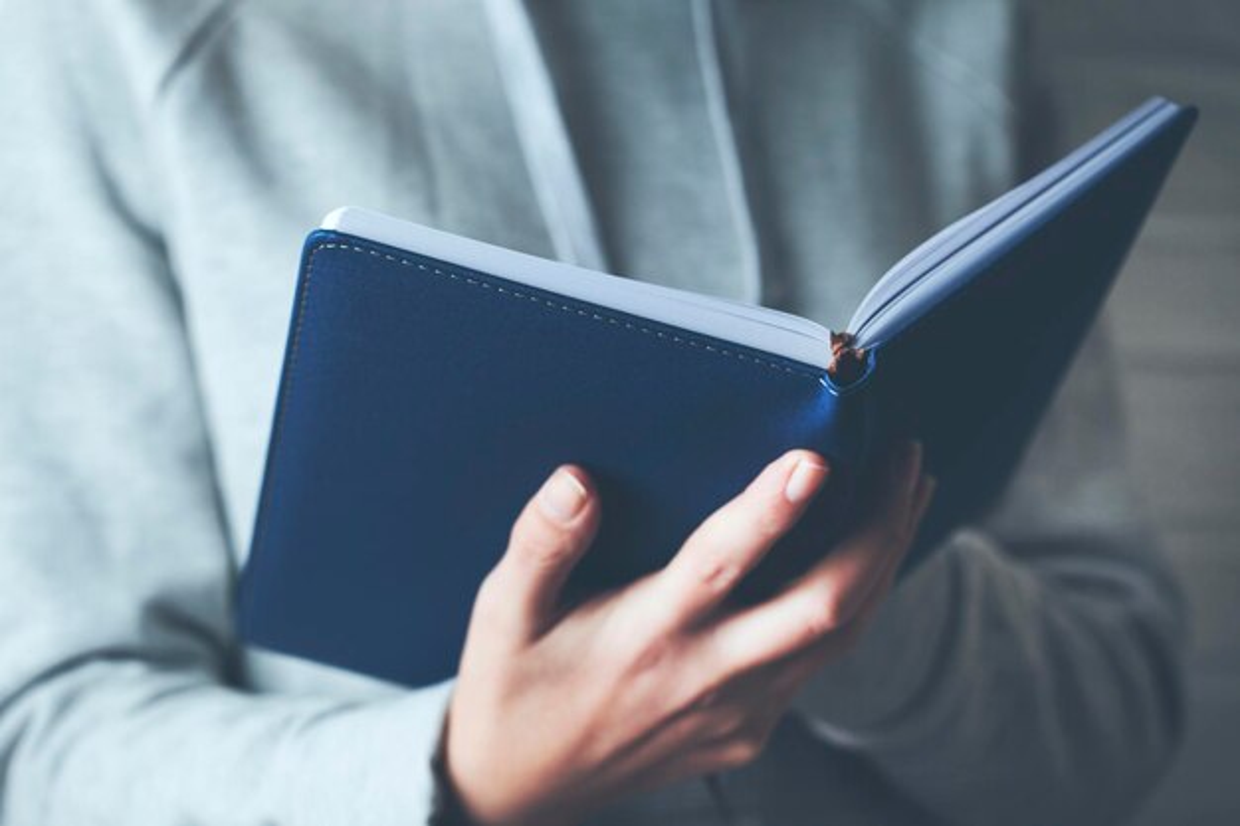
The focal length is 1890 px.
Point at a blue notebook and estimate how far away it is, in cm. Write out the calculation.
Pixel: (642, 401)
Edge pixels: (262, 504), (1118, 266)
Span in the image = √((1118 − 262)² + (504 − 266)²) = 888 px
True span ≈ 24.0 cm
Distance from the camera = focal length × true span ÷ span in the image = 1890 × 24.0 ÷ 888 = 51.1 cm
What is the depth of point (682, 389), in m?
0.485
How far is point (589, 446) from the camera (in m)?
0.508
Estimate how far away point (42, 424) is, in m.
0.609
